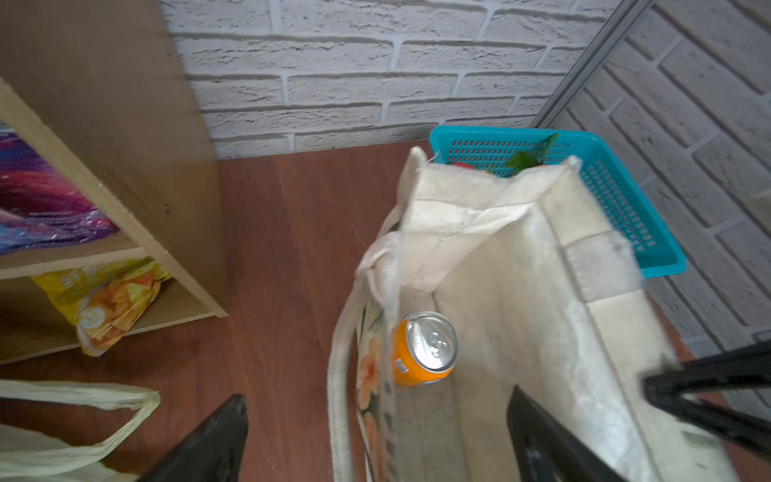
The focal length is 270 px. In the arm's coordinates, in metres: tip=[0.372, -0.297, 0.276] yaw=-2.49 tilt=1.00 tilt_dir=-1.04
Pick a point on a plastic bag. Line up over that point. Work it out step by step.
Plastic bag: at (103, 297)
Spot straight below the gripper: (335, 416)
Error right in the image ≈ -0.253 m
Error up in the image ≈ 0.104 m
Image right, in the arm's axes = (cos(yaw), sin(yaw)) = (cos(-2.49), sin(-2.49)) = (-0.795, -0.606)
Image up, in the arm's axes = (-sin(yaw), cos(yaw)) = (0.606, -0.795)
Move = error right * image right + error up * image up = -0.253 * (-0.795, -0.606) + 0.104 * (0.606, -0.795) = (0.264, 0.071) m
New position = tip + move = (0.372, -0.297) + (0.264, 0.071) = (0.636, -0.226) m
Distance to move = sqrt(0.264^2 + 0.071^2) = 0.273 m
Lined up before the move (within 0.02 m)? 0.273 >= 0.02, so no
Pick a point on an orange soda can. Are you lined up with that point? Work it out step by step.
Orange soda can: at (424, 357)
Spot straight below the gripper: (335, 416)
Error right in the image ≈ 0.071 m
Error up in the image ≈ 0.042 m
Image right, in the arm's axes = (cos(yaw), sin(yaw)) = (cos(-2.49), sin(-2.49)) = (-0.795, -0.606)
Image up, in the arm's axes = (-sin(yaw), cos(yaw)) = (0.606, -0.795)
Move = error right * image right + error up * image up = 0.071 * (-0.795, -0.606) + 0.042 * (0.606, -0.795) = (-0.031, -0.076) m
New position = tip + move = (0.372, -0.297) + (-0.031, -0.076) = (0.341, -0.373) m
Distance to move = sqrt((-0.031)^2 + (-0.076)^2) = 0.082 m
Lined up (within 0.02 m)? 0.082 >= 0.02, so no
